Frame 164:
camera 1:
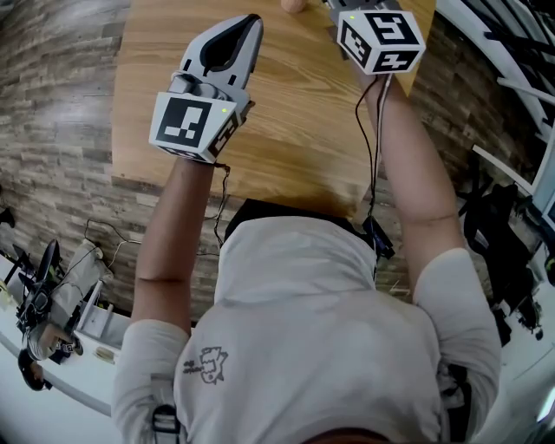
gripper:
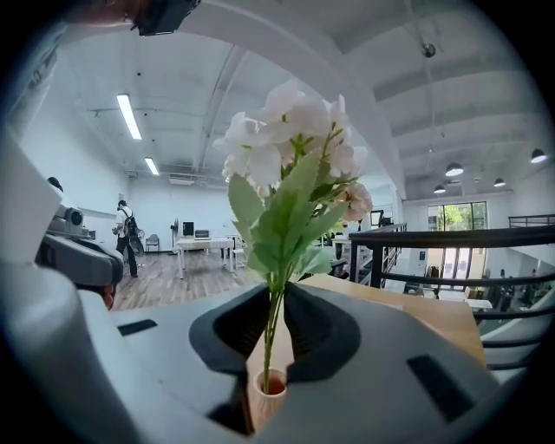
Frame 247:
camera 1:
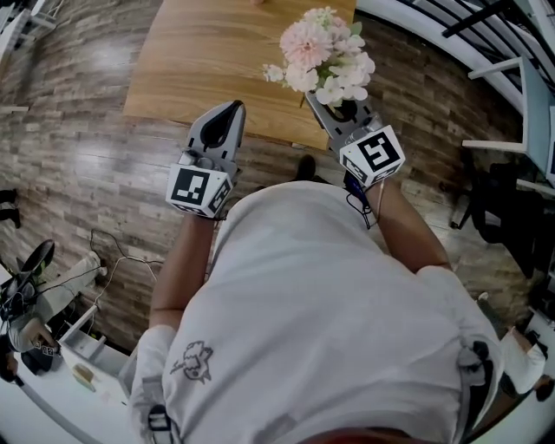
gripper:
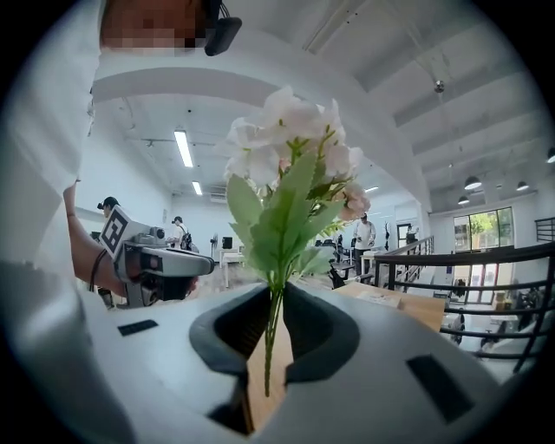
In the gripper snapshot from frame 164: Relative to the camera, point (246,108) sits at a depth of two hundred twenty-one centimetres.
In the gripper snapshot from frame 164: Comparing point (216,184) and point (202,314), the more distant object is point (216,184).
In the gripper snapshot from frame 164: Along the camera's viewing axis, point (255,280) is two hundred forty-three centimetres out.
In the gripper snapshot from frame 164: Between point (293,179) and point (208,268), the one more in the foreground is point (293,179).
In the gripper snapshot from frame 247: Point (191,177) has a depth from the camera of four hundred eleven centimetres.
